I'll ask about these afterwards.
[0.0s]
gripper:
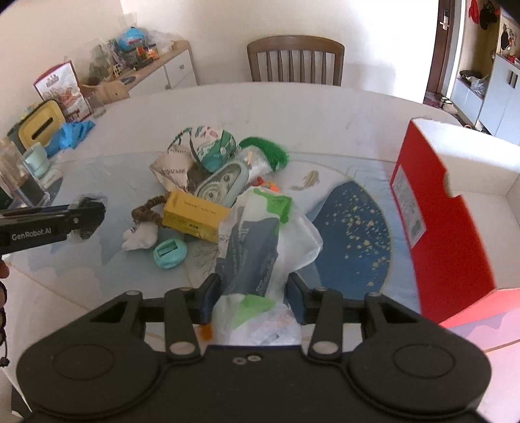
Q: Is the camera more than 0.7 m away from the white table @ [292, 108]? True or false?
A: false
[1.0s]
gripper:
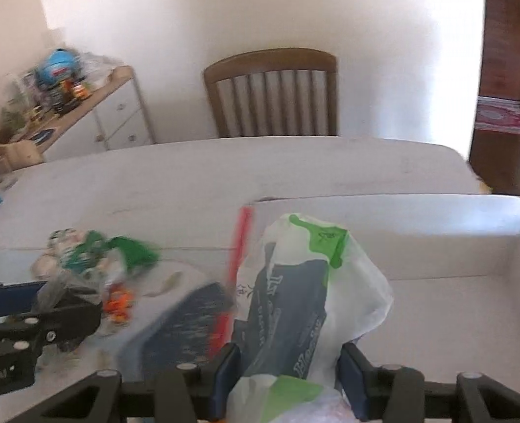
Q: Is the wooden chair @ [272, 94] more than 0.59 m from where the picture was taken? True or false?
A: true
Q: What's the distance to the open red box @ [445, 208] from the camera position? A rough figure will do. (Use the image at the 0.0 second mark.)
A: 0.17 m
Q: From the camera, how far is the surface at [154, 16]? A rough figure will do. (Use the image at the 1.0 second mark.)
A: 1.17 m
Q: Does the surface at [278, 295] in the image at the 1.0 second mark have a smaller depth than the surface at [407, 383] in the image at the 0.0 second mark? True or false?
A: false
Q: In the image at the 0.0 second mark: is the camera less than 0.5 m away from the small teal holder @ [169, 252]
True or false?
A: true
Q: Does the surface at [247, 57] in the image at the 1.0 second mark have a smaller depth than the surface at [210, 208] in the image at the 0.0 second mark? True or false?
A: false
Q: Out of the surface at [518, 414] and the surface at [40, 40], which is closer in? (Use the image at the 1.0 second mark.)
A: the surface at [518, 414]
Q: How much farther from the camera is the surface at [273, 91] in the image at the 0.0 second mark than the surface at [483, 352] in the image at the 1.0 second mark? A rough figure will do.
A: 0.23 m
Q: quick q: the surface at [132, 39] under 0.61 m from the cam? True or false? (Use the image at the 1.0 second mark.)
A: false
